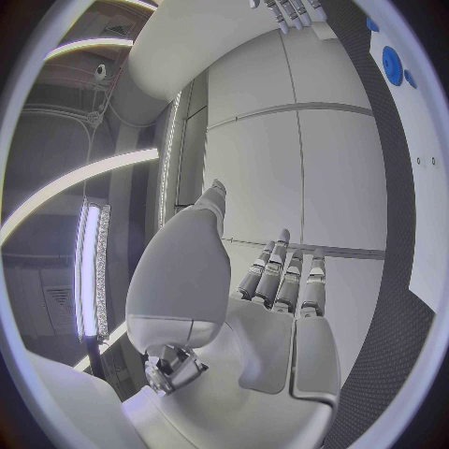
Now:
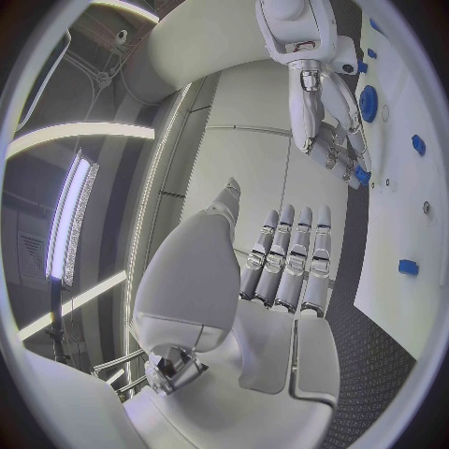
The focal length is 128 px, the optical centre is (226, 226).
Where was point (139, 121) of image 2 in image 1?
[140, 145]
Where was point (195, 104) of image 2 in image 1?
[190, 109]
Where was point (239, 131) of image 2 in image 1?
[243, 120]
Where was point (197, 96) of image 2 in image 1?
[191, 101]
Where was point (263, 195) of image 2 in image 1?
[283, 180]
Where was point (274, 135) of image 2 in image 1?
[280, 113]
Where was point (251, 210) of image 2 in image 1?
[273, 199]
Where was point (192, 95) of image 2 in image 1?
[185, 103]
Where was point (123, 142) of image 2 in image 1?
[130, 171]
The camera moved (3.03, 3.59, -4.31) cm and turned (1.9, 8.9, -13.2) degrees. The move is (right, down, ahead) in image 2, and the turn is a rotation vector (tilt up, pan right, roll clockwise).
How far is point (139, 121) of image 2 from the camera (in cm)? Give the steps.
Match in image 1: (140, 145)
Lens distortion: too large to triangulate
Estimated depth ≈ 137.2 cm
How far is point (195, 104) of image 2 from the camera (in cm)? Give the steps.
Match in image 1: (190, 109)
Lens distortion: too large to triangulate
Estimated depth ≈ 166.0 cm
